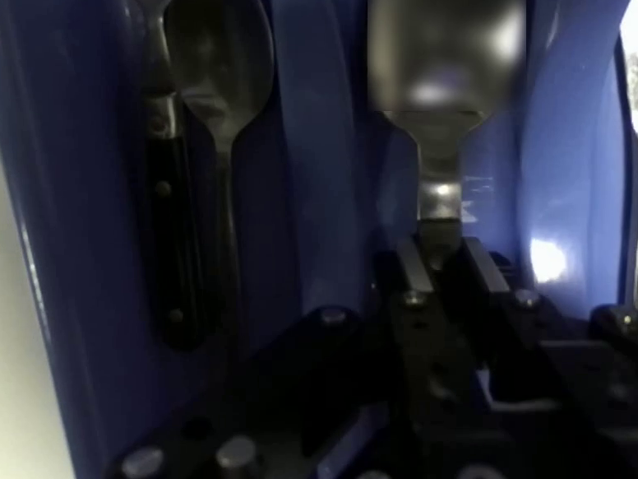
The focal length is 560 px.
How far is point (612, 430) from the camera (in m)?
0.08
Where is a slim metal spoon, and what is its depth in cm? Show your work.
Pixel: (446, 14)
Edge pixels: (371, 90), (510, 90)
Size in pixels = 510 - 371 = 139 px
Real size ≈ 3.7 cm
Depth = focal length × real size / size in pixels = 560 × 3.7 / 139 = 14.9 cm
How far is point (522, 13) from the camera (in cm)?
14.6
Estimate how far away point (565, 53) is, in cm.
14.0
